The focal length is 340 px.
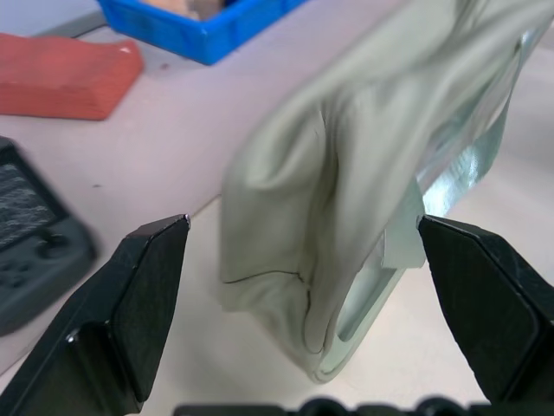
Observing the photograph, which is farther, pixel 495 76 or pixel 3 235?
pixel 3 235

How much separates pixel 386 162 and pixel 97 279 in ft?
0.261

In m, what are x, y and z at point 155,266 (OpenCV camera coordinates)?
(-0.028, 0.013, 0.077)

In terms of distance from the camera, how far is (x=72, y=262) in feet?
0.788

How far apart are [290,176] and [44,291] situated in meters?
0.218

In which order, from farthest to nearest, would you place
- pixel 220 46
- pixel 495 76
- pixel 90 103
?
pixel 220 46 > pixel 90 103 > pixel 495 76

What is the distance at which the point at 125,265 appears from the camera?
0.226 ft

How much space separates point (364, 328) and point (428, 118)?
16.4cm

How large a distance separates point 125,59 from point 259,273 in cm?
38.6

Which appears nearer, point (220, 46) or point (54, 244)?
point (54, 244)

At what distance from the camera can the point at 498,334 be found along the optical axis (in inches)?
2.74

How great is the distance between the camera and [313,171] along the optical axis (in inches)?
4.32

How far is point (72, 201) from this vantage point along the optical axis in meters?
0.310

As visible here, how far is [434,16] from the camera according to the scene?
12.3cm

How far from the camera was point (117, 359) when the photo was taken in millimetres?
62

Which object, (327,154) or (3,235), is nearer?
(327,154)

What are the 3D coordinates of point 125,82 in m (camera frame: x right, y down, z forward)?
(-0.186, -0.154, 0.412)

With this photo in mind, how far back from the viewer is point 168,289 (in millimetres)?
85

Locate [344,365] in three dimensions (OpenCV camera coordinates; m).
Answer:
(0.042, 0.098, 0.213)

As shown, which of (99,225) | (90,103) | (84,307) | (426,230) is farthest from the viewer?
(90,103)

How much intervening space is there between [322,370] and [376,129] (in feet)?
0.533

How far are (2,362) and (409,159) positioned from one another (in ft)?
0.922

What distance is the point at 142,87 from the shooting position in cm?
42.3
